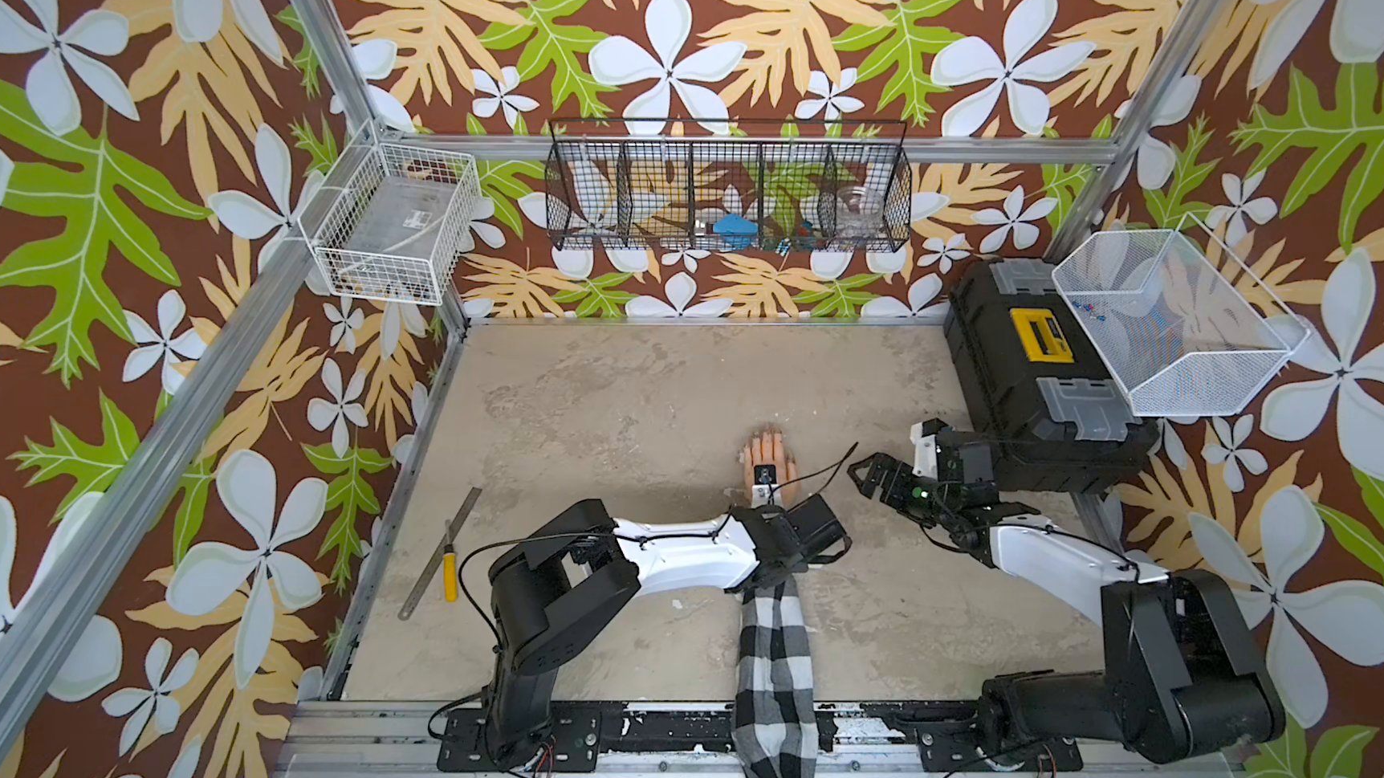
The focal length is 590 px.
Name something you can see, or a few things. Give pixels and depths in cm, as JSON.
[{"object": "aluminium frame rail back", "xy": [508, 148], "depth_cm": 93.7}, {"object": "black wire basket with compartments", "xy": [669, 185], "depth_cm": 100.1}, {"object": "white mesh basket", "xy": [1177, 324], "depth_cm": 84.5}, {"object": "black yellow tool case", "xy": [1047, 413], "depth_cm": 86.9}, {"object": "white wire basket", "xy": [390, 221], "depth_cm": 86.9}]
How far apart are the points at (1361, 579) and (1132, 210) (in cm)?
60.1
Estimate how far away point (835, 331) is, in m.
1.222
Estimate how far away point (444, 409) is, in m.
1.110
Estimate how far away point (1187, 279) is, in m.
0.831
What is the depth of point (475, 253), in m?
1.140
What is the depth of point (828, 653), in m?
0.831
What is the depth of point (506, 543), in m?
0.476
